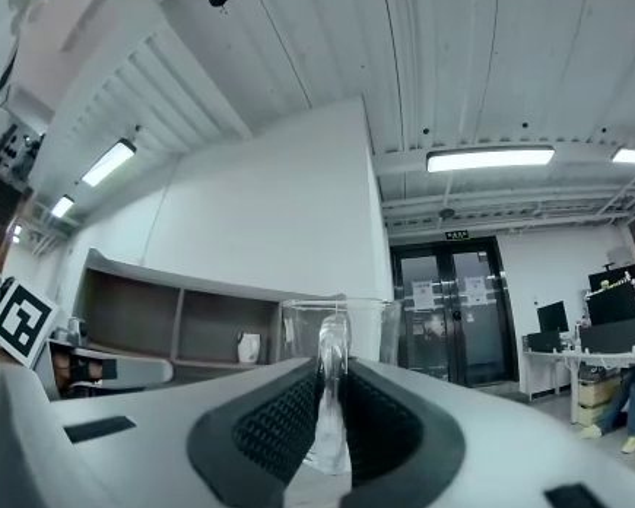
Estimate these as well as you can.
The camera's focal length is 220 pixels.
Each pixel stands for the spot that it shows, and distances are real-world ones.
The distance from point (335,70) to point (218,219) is 4.5 ft.
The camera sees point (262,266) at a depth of 3.9 ft.
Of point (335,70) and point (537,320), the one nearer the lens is point (335,70).
